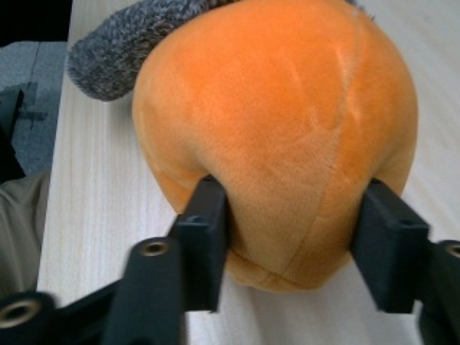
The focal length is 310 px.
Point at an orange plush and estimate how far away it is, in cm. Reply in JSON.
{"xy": [275, 101], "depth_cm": 8.1}
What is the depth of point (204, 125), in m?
0.09
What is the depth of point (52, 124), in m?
1.15
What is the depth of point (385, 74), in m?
0.09
